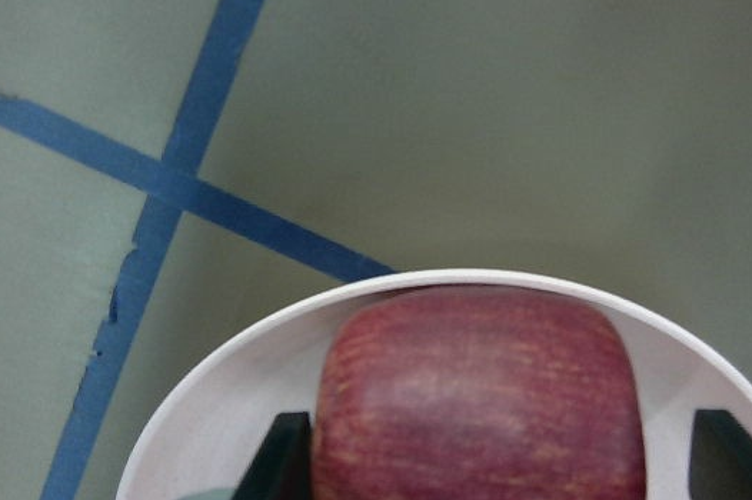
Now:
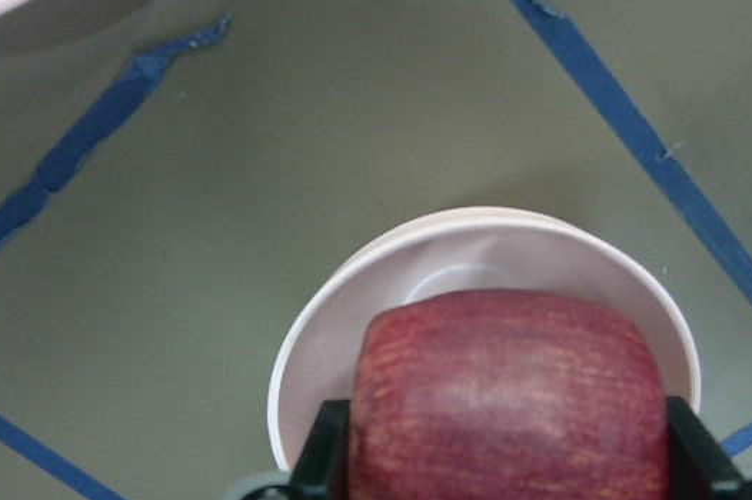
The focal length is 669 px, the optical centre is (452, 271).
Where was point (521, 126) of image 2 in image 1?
out of view
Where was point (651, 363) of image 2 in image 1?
moved
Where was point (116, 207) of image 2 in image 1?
out of view
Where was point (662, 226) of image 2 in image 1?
out of view
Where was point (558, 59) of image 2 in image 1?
out of view
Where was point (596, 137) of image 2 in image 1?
out of view
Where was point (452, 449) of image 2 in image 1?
moved
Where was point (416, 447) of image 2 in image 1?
moved
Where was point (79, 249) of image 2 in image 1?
out of view
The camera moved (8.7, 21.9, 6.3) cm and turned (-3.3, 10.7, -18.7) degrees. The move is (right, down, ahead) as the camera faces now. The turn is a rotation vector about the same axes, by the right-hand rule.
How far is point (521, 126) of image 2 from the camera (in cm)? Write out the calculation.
In image 1: out of view, so can't triangulate
Depth ≈ 20.9 cm
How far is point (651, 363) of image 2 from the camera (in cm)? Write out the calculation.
In image 1: it moved, so can't triangulate
Depth ≈ 14.5 cm
